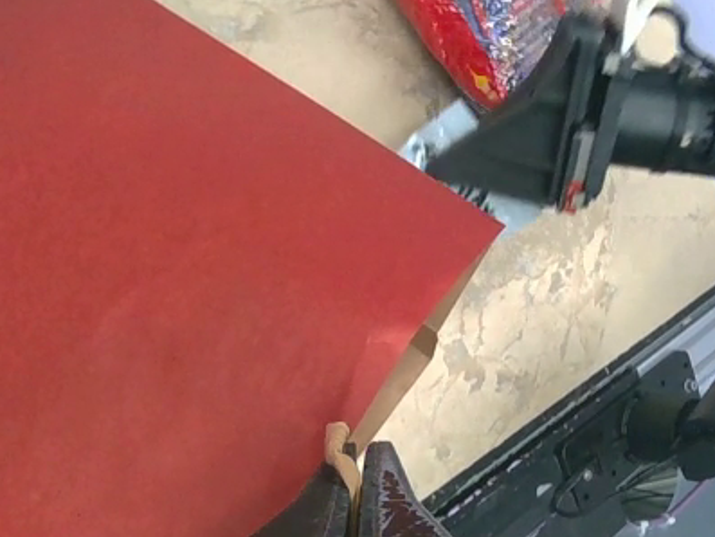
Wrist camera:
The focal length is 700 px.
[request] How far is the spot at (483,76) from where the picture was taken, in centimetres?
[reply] Roughly 49.0 cm from the viewpoint.
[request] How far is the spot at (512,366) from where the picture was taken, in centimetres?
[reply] Roughly 57.1 cm from the viewpoint.
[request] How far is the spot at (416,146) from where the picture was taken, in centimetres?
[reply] Roughly 45.0 cm from the viewpoint.
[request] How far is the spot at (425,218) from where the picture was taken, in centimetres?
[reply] Roughly 22.0 cm from the viewpoint.
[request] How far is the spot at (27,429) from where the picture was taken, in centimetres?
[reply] Roughly 18.5 cm from the viewpoint.
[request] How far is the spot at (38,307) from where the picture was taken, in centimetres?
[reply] Roughly 20.6 cm from the viewpoint.
